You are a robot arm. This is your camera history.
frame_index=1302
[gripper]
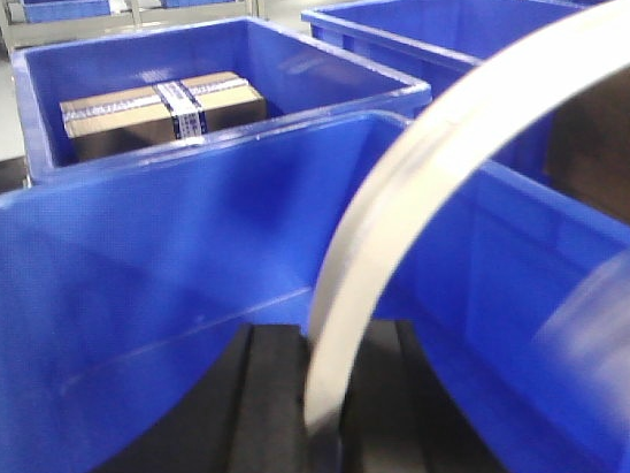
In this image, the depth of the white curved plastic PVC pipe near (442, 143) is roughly 9cm.
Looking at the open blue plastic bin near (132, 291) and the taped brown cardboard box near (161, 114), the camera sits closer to the open blue plastic bin.
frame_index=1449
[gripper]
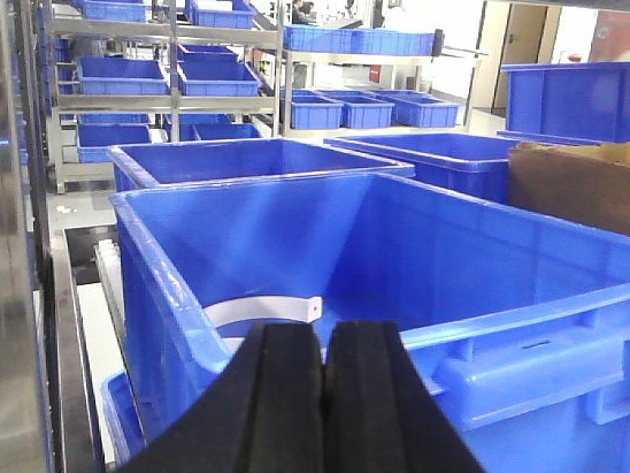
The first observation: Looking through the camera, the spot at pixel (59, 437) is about 40cm away.
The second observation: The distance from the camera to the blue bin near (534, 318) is 28cm.
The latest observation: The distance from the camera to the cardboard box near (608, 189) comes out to 64cm.
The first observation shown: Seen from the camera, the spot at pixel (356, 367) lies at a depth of 10cm.
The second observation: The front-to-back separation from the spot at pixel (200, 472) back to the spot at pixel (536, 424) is 24cm.
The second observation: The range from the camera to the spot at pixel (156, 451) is 8cm.
